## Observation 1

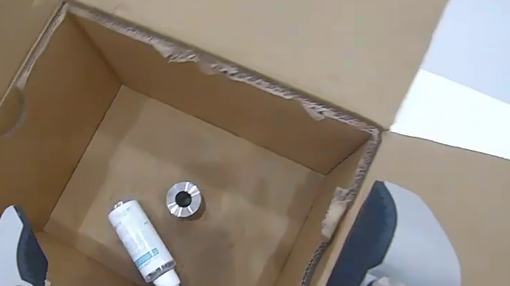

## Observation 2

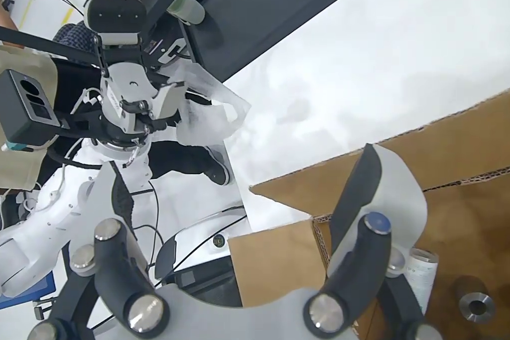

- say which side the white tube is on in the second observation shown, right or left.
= right
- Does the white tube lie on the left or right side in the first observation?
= left
